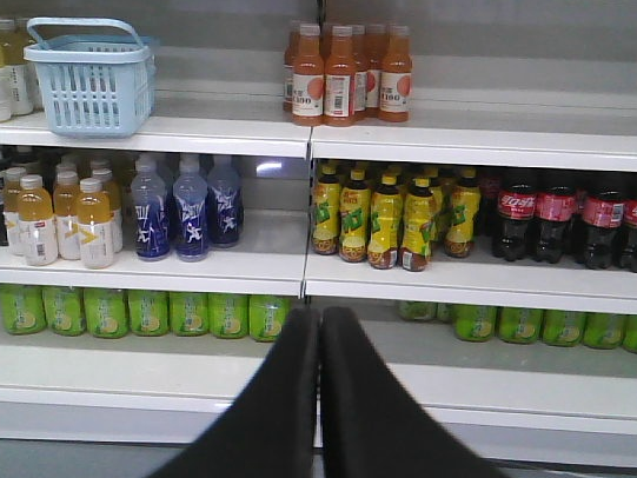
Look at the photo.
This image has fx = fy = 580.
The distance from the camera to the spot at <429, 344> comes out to 5 feet.
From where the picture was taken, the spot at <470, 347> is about 5 feet away.
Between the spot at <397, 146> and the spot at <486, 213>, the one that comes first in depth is the spot at <397, 146>.
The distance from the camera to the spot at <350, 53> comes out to 4 feet.
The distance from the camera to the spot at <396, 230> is 4 feet.
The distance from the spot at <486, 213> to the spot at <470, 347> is 1 foot.
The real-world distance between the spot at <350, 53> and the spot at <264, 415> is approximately 4 feet.
